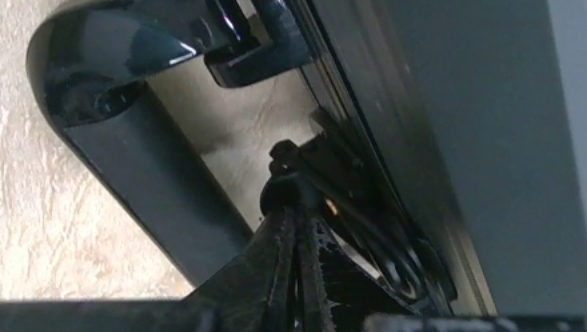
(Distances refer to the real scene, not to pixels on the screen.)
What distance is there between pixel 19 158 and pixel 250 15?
0.081 meters

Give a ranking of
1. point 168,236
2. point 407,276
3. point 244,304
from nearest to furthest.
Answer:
point 244,304
point 407,276
point 168,236

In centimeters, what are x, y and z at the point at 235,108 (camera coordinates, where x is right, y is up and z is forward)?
(-1.6, 1.6, 16.3)

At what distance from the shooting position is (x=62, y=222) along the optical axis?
16.6cm

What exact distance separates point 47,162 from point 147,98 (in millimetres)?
41

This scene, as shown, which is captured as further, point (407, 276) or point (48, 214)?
point (48, 214)

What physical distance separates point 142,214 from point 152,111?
0.103ft

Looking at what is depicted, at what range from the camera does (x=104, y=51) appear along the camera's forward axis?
116mm

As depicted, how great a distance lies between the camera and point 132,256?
0.594ft

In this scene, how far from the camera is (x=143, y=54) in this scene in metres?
0.115

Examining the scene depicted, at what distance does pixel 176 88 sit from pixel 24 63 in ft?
0.122

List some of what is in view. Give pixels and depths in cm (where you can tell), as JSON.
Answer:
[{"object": "handle", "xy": [128, 128], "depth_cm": 13.4}, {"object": "latch", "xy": [354, 242]}]

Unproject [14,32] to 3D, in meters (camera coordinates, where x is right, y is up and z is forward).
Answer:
(-0.066, 0.031, 0.135)

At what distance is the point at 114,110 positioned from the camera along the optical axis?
13.0 centimetres

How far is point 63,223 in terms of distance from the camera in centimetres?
16.7

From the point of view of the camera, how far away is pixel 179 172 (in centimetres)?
14.5

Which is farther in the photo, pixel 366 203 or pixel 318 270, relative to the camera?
pixel 366 203

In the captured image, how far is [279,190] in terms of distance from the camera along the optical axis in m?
0.149
